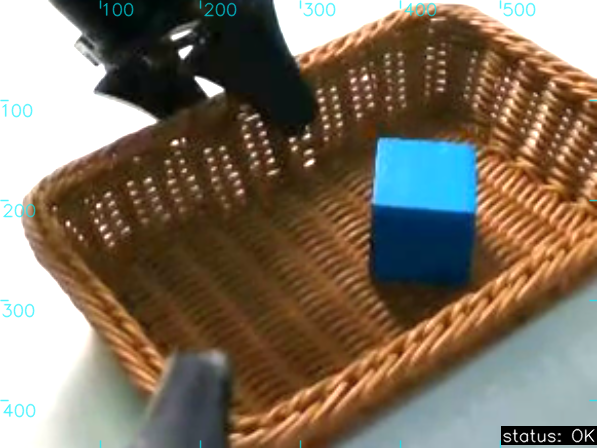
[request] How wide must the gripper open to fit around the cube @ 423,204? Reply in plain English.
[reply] The width across the cube @ 423,204 works out to 4.8 cm.
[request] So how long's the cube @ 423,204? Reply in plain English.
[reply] The estimate for the length of the cube @ 423,204 is 7.1 cm.
